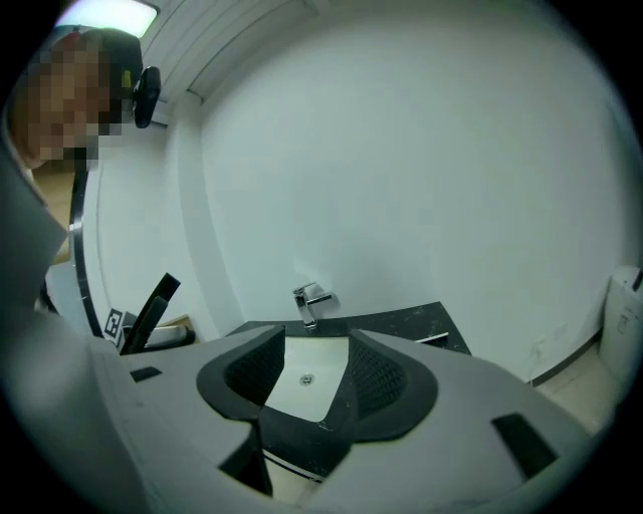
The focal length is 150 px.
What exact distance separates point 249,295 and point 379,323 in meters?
0.70

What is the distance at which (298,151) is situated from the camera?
564mm

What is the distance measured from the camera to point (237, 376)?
5.6cm

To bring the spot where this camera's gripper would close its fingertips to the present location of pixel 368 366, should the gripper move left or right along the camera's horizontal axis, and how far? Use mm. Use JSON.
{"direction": "right", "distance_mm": 37}

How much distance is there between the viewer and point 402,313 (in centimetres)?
45.3

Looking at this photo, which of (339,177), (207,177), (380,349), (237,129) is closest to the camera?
(380,349)

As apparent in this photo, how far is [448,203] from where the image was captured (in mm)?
382

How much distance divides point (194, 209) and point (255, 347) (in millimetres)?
1039

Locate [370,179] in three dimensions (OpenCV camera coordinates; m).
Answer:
(0.173, -0.260, 0.476)

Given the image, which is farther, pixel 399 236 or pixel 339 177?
pixel 339 177

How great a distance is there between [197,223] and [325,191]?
77.3 cm

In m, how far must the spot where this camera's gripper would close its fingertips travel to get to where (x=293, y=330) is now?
0.58

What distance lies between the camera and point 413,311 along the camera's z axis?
43.5 centimetres

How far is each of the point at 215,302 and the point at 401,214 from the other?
38.75 inches

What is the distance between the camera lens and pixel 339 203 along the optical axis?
1.754 feet

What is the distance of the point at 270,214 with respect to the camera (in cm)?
66.3

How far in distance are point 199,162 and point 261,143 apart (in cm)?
59.4

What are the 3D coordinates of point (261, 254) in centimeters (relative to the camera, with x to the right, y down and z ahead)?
(-28.7, -0.1, 72.1)

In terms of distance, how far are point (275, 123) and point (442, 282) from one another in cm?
97.2

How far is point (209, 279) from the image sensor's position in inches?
29.18

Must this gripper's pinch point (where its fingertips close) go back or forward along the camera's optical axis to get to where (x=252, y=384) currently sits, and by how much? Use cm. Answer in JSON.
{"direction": "back", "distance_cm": 4.2}

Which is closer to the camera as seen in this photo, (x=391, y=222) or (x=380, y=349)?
(x=380, y=349)

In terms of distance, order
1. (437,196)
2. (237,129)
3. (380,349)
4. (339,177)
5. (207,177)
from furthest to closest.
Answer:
1. (207,177)
2. (237,129)
3. (339,177)
4. (437,196)
5. (380,349)

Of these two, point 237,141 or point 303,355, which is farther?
point 237,141

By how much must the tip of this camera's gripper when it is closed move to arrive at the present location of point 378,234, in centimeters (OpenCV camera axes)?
(20.5, -12.2, 38.8)

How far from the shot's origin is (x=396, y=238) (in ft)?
1.54

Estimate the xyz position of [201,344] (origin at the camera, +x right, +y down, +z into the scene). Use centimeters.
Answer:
(-6.5, 4.9, 6.3)
